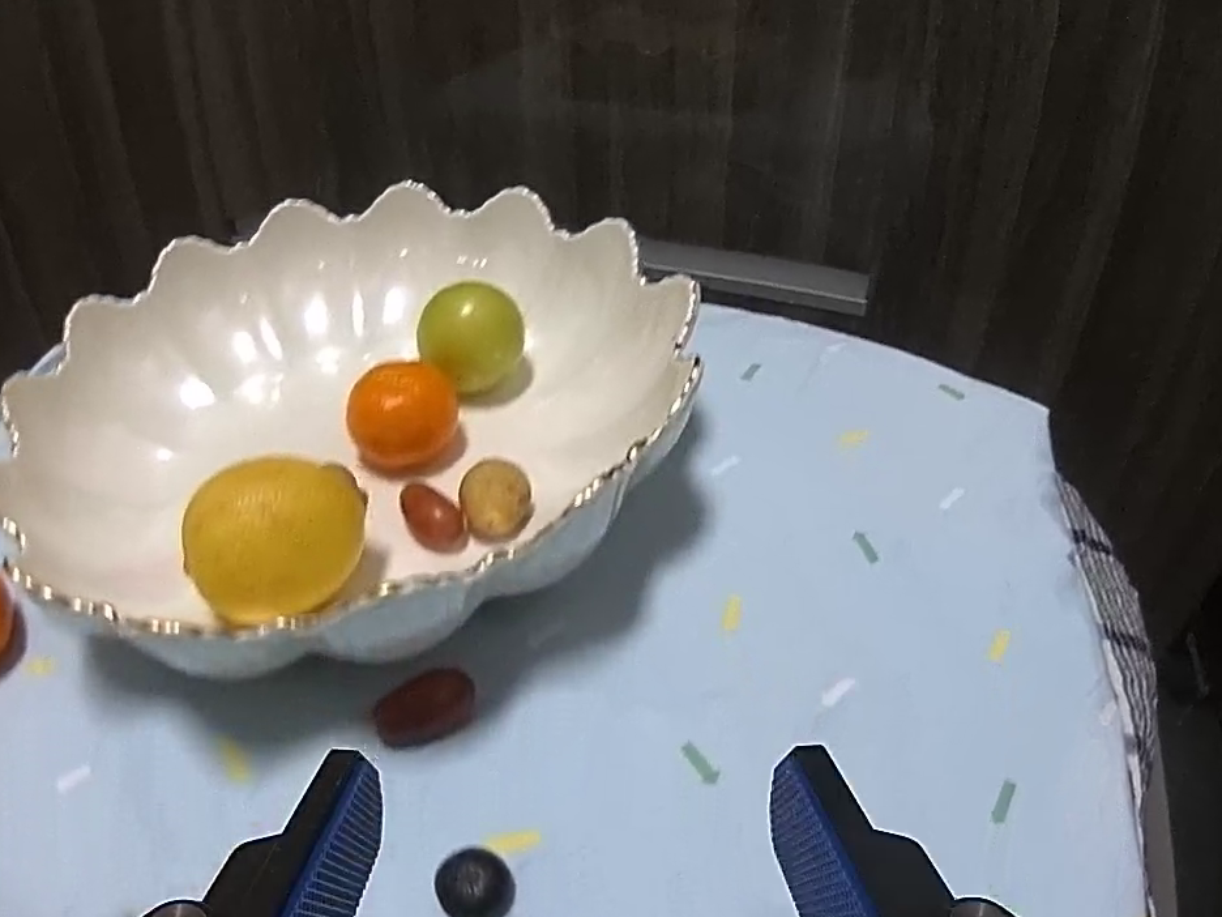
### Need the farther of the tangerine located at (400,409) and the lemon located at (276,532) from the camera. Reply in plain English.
The tangerine, by depth.

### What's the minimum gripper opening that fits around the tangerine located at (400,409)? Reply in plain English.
Around 44 mm, I'd say.

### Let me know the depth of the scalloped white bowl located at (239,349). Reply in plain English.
The depth is 368 mm.

